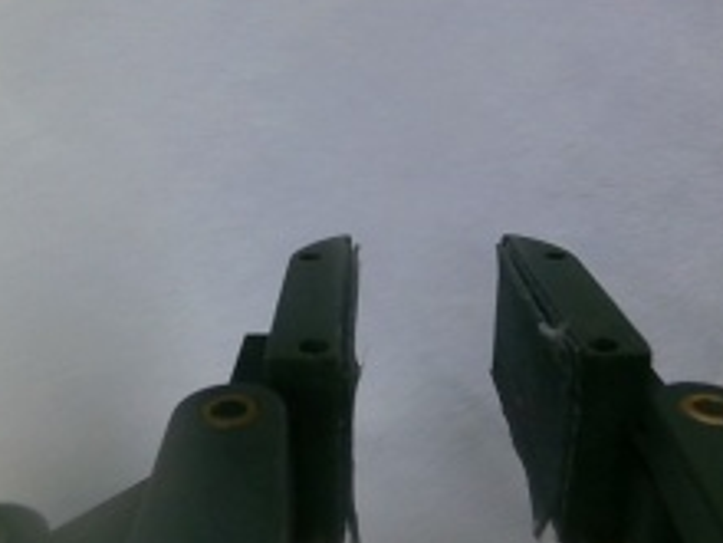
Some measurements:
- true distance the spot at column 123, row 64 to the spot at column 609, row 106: 15.3 centimeters
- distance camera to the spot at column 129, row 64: 23.2 centimeters
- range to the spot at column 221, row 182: 19.2 centimeters
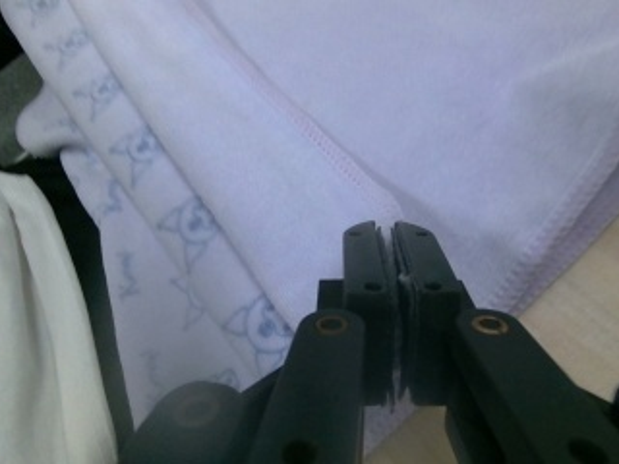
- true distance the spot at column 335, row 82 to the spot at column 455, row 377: 13.7 centimeters
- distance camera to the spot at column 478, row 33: 15.5 centimeters
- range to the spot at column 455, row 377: 7.2 centimeters
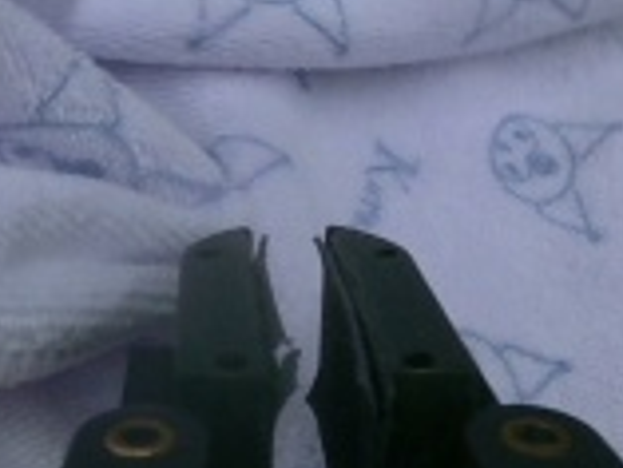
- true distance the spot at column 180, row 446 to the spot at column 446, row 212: 9.0 centimeters
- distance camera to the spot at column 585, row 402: 13.6 centimeters
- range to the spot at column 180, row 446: 6.8 centimeters
